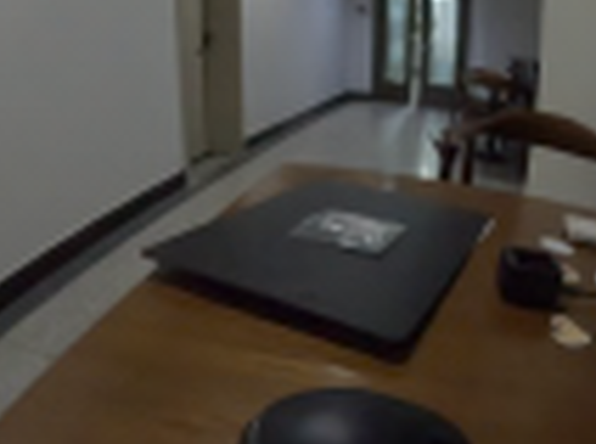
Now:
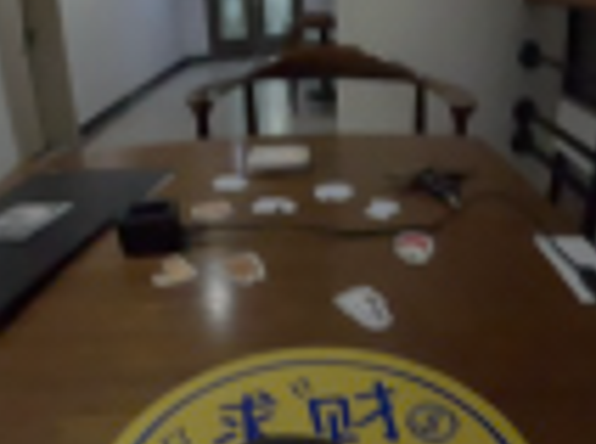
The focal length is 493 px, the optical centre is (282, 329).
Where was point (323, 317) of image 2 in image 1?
out of view
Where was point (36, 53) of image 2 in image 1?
[211, 57]
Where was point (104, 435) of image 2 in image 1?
out of view
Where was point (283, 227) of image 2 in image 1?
out of view
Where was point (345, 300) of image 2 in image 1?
out of view
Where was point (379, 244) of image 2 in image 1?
out of view
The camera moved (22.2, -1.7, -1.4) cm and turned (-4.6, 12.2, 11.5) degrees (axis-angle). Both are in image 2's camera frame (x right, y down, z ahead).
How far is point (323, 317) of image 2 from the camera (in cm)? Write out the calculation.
Same point in image 1: out of view, so can't triangulate
Depth by eye ~ 32.3 cm
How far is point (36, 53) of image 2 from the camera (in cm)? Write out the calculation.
Same point in image 1: (211, 57)
Lens distortion: too large to triangulate
Depth by eye ~ 290.7 cm
